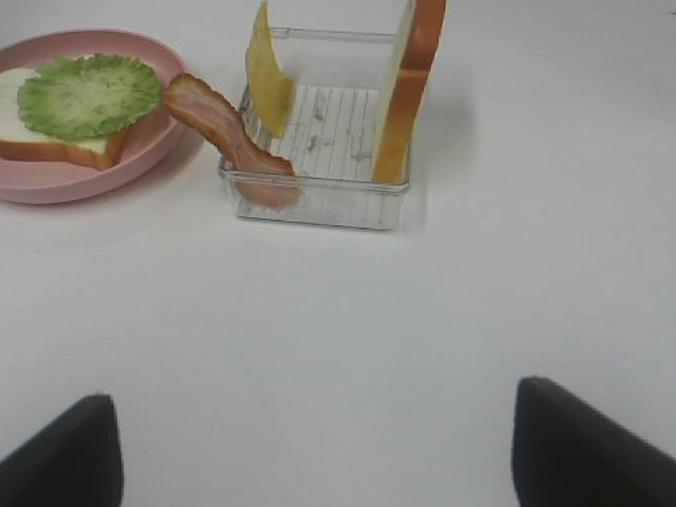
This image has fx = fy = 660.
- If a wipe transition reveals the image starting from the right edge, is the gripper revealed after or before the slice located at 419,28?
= after
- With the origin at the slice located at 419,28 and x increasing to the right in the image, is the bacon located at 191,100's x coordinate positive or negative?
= negative
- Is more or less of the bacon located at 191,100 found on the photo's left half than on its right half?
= more
